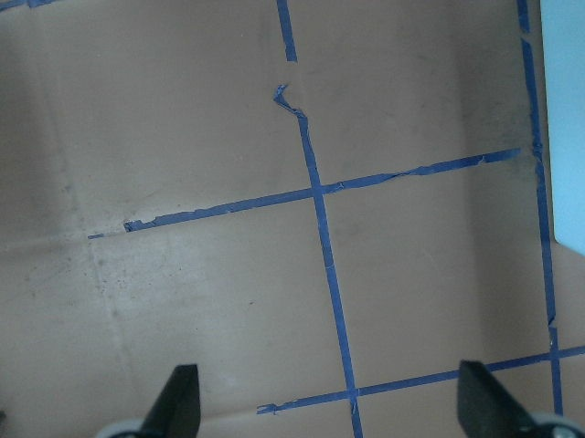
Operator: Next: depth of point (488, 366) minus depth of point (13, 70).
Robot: Roughly 7 cm farther from the camera.
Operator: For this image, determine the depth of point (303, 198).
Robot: Maybe 45 cm.
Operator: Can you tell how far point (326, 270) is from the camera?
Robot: The camera is 47 cm from point (326, 270).
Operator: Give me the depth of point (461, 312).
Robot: The depth is 48 cm.
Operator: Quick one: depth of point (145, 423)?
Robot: Its depth is about 11 cm.
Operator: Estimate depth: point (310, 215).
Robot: That's 46 cm.
